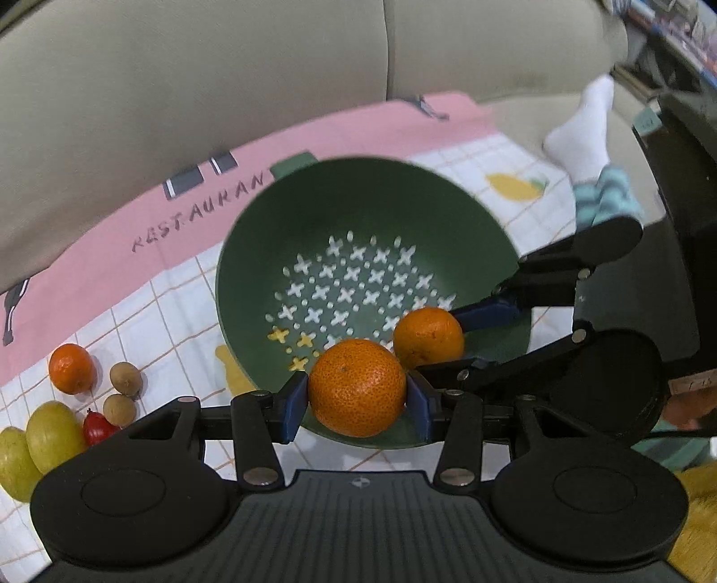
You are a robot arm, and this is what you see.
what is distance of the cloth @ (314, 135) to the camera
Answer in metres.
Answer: 0.344 metres
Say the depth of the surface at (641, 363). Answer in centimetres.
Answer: 8.5 centimetres
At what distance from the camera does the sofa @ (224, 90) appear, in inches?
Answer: 11.1 inches
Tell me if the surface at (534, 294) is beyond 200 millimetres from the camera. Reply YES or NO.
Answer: NO
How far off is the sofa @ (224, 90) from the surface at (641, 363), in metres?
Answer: 0.396 metres
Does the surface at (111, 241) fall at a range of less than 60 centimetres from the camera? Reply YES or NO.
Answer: YES
